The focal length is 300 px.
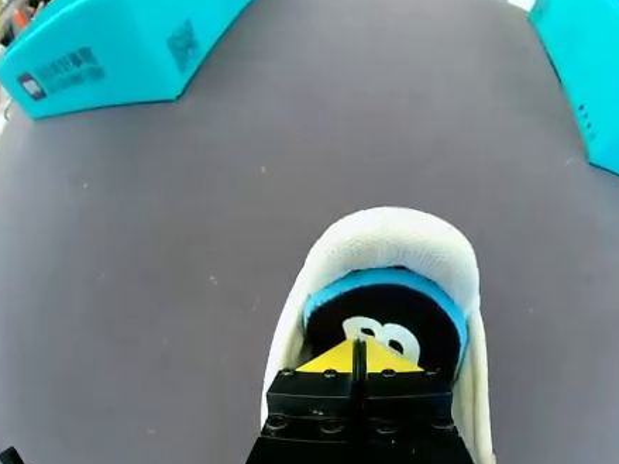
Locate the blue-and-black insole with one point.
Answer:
(384,315)

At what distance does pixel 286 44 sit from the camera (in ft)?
0.864

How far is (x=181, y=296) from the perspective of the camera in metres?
0.188

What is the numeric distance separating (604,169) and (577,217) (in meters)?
0.090

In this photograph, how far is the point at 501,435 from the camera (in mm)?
132

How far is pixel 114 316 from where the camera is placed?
188 mm

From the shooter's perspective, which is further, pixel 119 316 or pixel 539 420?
pixel 119 316

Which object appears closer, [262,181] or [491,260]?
[491,260]

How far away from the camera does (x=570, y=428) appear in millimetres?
119

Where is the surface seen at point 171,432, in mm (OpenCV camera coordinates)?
(-104, 137, 157)

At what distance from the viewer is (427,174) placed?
0.199 m

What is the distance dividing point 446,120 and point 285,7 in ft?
0.829

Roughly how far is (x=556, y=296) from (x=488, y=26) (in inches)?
13.46

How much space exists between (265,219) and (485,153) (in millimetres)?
177

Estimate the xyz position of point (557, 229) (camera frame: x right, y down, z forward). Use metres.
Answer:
(0.192, -0.002, 0.173)

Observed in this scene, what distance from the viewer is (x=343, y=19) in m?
0.275

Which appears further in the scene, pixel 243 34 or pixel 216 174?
pixel 243 34

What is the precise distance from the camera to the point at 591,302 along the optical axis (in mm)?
149
